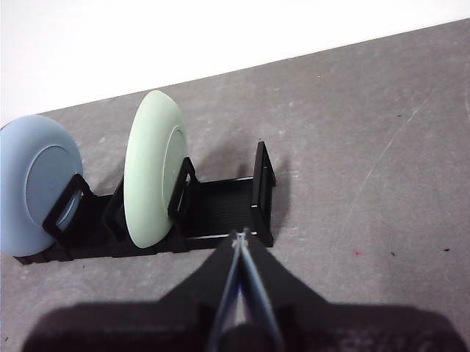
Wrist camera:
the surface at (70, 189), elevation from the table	6.9 centimetres
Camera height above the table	34.9 centimetres
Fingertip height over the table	24.3 centimetres
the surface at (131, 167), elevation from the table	16.6 centimetres
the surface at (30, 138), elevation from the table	17.4 centimetres
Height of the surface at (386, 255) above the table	0.0 centimetres
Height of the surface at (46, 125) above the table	16.7 centimetres
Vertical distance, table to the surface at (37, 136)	16.9 centimetres
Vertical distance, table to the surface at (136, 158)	17.1 centimetres
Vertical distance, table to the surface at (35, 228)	7.6 centimetres
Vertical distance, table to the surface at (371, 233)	0.0 centimetres
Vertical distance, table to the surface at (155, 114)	18.4 centimetres
